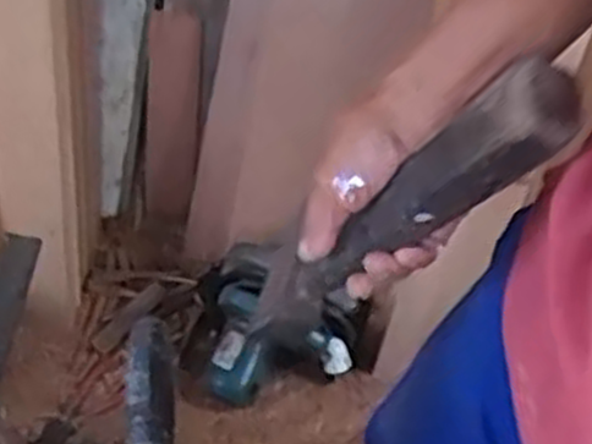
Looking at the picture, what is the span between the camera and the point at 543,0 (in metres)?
0.535

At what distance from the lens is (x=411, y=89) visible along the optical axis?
563mm

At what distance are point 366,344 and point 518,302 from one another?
2.559ft

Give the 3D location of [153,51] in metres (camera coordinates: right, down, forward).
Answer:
(-0.234, -0.279, 1.606)

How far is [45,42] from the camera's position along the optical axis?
1.445 meters

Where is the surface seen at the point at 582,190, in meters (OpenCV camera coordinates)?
(0.140, -0.015, 0.491)

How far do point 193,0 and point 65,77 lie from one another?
0.833ft

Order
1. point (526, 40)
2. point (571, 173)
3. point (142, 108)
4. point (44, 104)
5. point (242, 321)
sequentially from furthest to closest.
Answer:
1. point (142, 108)
2. point (44, 104)
3. point (242, 321)
4. point (526, 40)
5. point (571, 173)

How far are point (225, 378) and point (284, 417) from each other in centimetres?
9.7

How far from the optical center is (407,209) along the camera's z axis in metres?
0.548

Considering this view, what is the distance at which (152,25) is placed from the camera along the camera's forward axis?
61.69 inches

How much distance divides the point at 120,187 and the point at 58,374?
1.268 ft

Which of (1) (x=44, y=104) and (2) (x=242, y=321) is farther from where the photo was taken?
(1) (x=44, y=104)

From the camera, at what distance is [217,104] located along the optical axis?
1.502m

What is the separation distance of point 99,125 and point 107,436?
0.512 m

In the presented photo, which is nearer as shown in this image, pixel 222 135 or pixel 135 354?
pixel 135 354

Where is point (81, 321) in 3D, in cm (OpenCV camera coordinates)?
(-31.6, 14.6, 143.0)

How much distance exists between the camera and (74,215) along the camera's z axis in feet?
5.087

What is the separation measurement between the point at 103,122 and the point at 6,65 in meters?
0.225

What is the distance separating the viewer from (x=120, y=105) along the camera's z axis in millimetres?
1592

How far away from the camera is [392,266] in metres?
0.585

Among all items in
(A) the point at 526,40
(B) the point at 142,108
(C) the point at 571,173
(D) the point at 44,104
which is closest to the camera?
(C) the point at 571,173

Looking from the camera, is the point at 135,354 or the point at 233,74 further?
the point at 233,74
